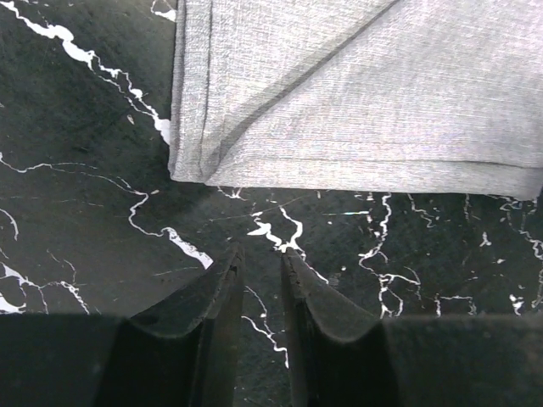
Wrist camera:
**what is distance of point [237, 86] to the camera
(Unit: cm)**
~17.1 cm

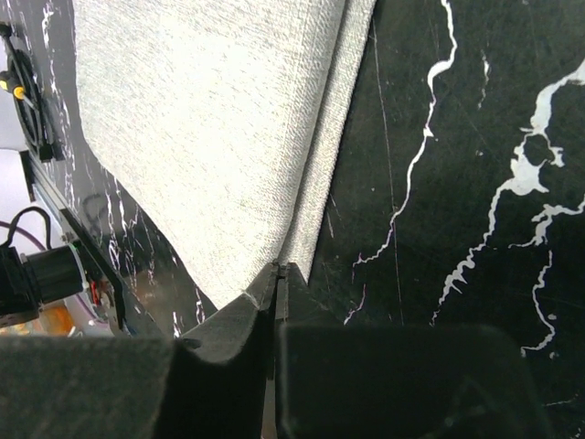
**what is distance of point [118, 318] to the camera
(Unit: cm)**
~45.1 cm

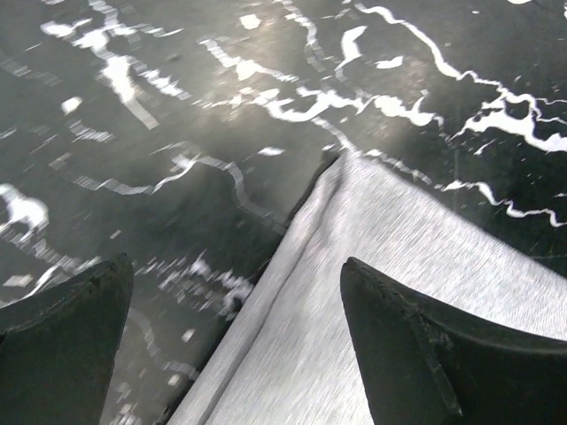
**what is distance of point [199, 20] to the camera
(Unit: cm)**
~16.9 cm

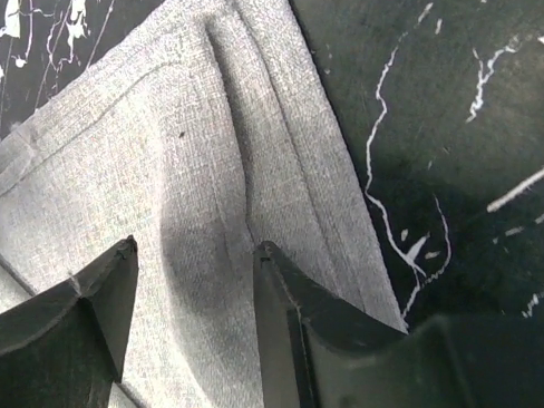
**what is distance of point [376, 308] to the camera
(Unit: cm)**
~14.1 cm

